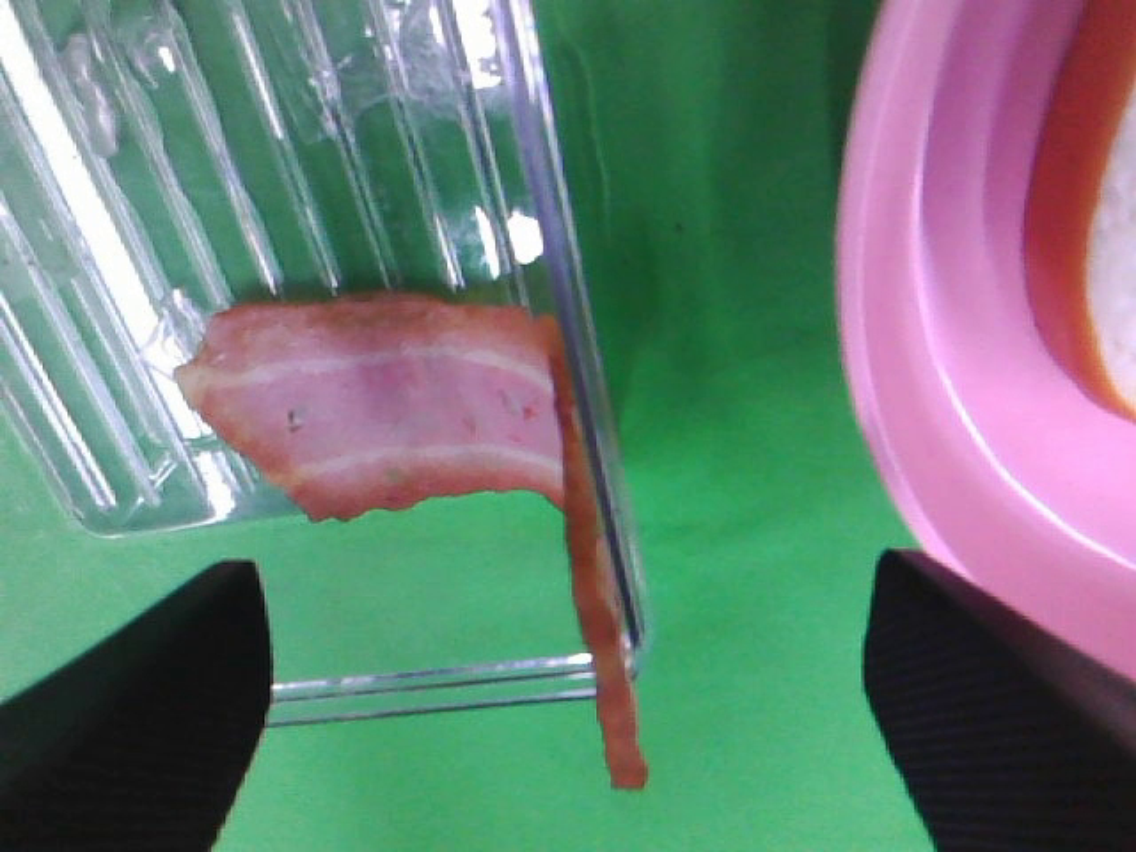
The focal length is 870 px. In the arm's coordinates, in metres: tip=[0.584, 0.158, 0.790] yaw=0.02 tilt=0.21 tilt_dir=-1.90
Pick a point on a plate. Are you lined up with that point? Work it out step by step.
Plate: pixel (1007, 471)
Spot straight below the gripper: (582, 394)
Offset right in the picture ≈ 0.078 m
Offset up in the picture ≈ -0.006 m
Picture right, in the arm's axes = (cos(yaw), sin(yaw)) = (cos(0.02), sin(0.02)) = (1.000, 0.020)
Picture up, in the arm's axes = (-sin(yaw), cos(yaw)) = (-0.020, 1.000)
Move = offset right * picture right + offset up * picture up = 0.078 * (1.000, 0.020) + (-0.006) * (-0.020, 1.000) = (0.078, -0.004) m
Target = tip + move = (0.584, 0.158) + (0.078, -0.004) = (0.662, 0.154) m
Length of the move = sqrt(0.078^2 + (-0.004)^2) = 0.078 m
Lined up (within 0.02 m)? 0.078 >= 0.02, so no
